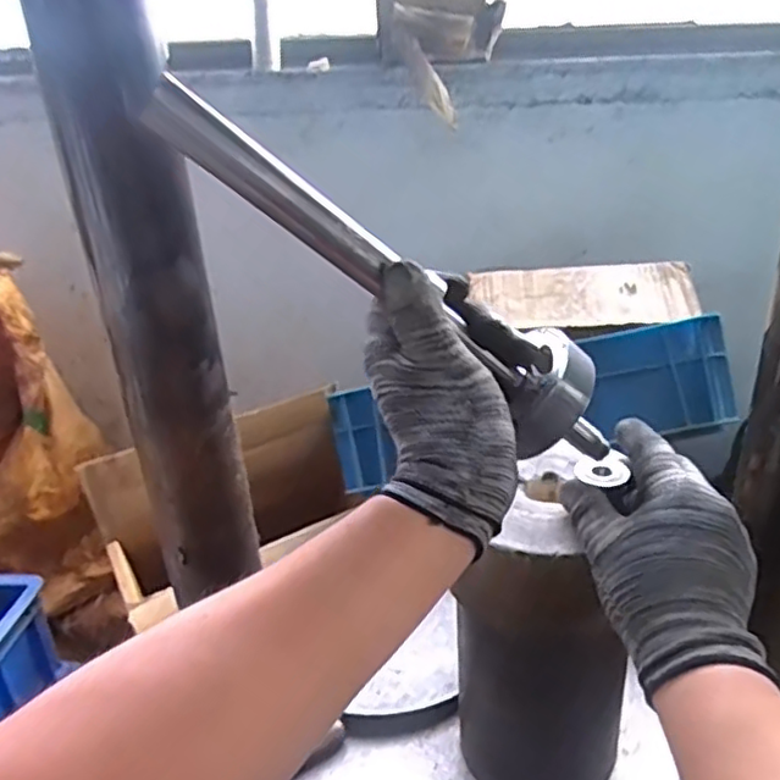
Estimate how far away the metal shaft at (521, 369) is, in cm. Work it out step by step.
Endpoints: (163, 71), (604, 457)
Actual span ≈ 30.7 cm
Span in the image = √((604 - 163)² + (457 - 71)²) = 586 px
Focal length ≈ 740 px
Depth = focal length × actual span / span in the image = 740 × 30.7 / 586 = 38.8 cm
